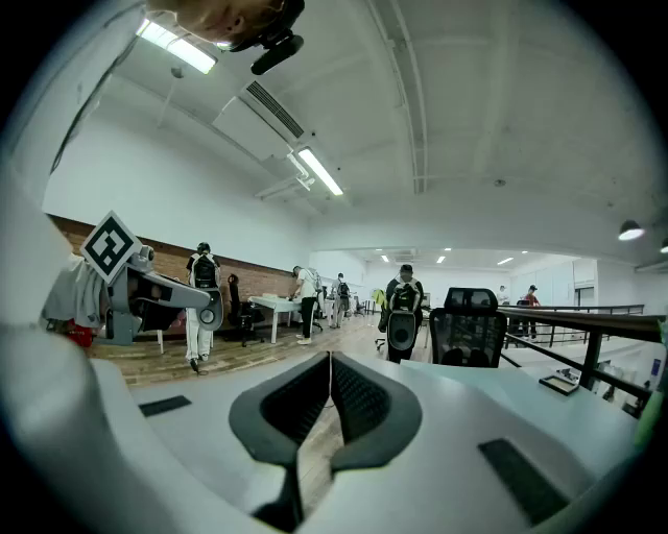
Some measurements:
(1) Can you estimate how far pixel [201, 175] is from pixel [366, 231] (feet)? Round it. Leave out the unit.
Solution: 11
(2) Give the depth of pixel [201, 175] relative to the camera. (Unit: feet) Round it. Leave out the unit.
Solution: 6
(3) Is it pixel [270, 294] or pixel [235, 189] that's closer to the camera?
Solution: pixel [235, 189]
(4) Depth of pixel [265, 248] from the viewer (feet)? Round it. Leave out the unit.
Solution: 10
